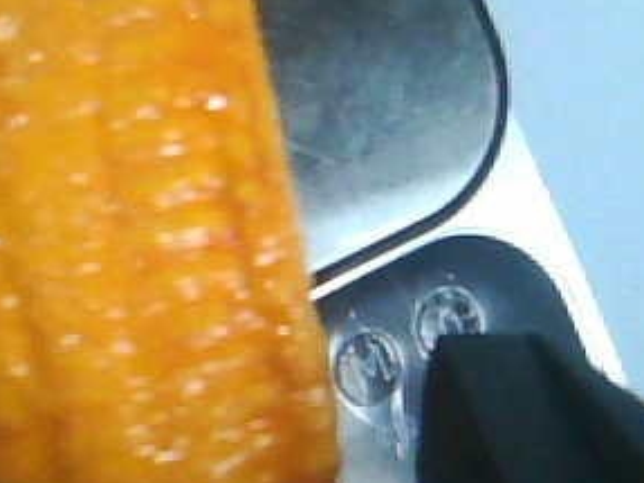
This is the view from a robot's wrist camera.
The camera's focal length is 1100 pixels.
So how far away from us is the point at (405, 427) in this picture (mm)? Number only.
167
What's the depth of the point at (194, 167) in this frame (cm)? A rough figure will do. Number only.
10
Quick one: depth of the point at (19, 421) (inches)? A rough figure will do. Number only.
4
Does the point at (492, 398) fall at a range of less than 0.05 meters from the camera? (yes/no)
no
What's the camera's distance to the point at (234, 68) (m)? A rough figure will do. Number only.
0.10
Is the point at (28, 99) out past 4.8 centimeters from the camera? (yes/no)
yes
